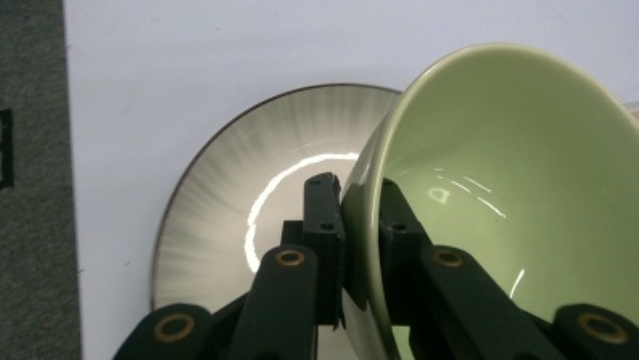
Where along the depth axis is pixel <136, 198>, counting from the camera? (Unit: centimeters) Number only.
16.6

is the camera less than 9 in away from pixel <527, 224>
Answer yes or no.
Yes.

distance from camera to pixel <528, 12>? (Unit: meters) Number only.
0.285

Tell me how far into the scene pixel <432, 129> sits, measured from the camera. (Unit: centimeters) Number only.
12.1

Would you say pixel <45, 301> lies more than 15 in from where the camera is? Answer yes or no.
Yes.

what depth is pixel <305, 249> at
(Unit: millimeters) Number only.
72

